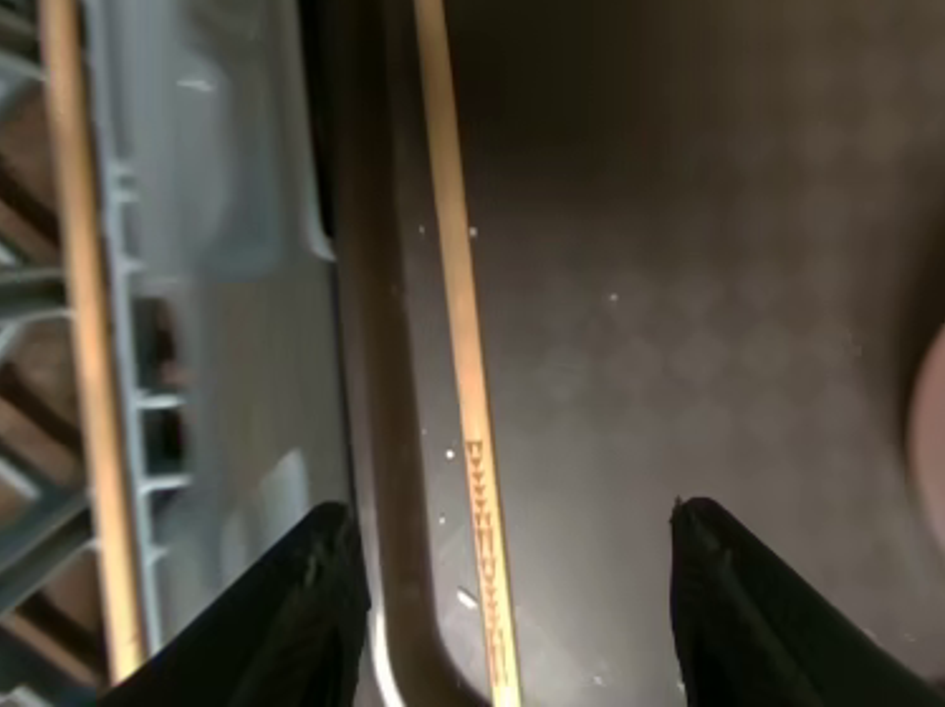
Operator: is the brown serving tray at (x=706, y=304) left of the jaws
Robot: No
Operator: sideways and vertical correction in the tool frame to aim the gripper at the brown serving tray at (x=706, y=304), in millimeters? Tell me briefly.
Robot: Go 52 millimeters right and 32 millimeters down.
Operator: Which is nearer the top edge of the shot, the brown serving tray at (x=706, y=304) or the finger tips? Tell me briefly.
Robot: The brown serving tray at (x=706, y=304) is closer to the top edge than the finger tips.
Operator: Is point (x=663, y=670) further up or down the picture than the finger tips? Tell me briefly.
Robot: Point (x=663, y=670) is further down in the picture.
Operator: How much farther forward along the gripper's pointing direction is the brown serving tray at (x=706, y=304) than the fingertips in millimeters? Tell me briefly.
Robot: That'd be 113 millimeters.
